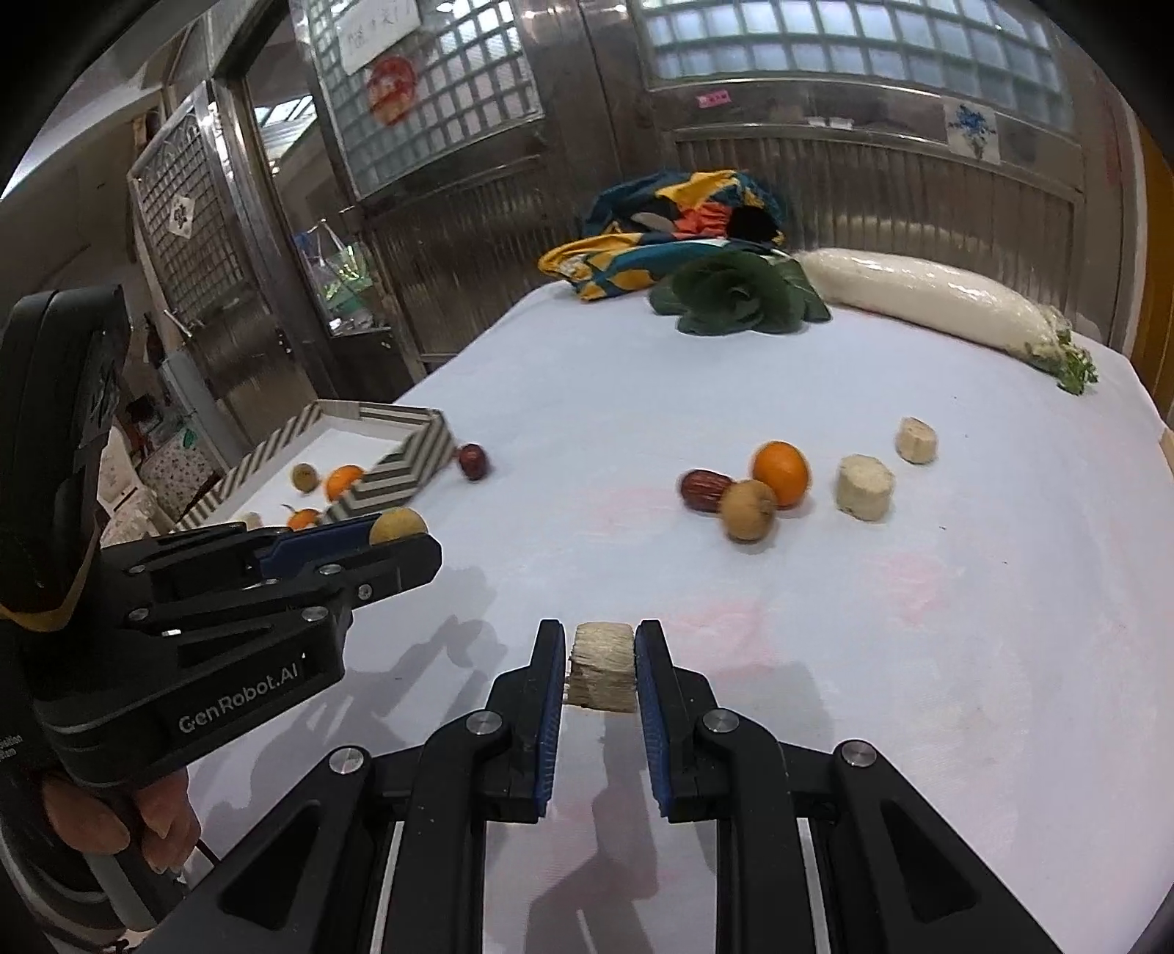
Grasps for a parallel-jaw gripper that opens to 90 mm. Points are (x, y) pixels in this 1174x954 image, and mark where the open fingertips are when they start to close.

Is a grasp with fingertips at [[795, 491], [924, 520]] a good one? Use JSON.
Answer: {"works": false, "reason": "blocked"}

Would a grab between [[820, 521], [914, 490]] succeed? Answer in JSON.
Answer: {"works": true}

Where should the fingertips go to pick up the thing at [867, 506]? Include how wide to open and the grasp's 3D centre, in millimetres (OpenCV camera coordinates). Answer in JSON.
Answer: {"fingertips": [[816, 481], [908, 509]], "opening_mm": 52, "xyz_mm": [138, -14, 200]}

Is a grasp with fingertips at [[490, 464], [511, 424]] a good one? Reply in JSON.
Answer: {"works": false, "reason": "finger_hits_object"}

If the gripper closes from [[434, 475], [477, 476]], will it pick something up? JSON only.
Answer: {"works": false, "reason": "finger_hits_object"}

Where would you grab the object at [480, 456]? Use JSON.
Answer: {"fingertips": [[456, 498], [489, 441]]}

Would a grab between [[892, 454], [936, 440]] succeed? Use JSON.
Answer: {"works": true}

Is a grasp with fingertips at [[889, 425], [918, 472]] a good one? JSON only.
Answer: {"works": true}

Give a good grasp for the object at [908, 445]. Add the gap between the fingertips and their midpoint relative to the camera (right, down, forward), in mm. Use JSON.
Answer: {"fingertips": [[880, 434], [949, 459]], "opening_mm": 48, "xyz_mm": [194, -44, 216]}

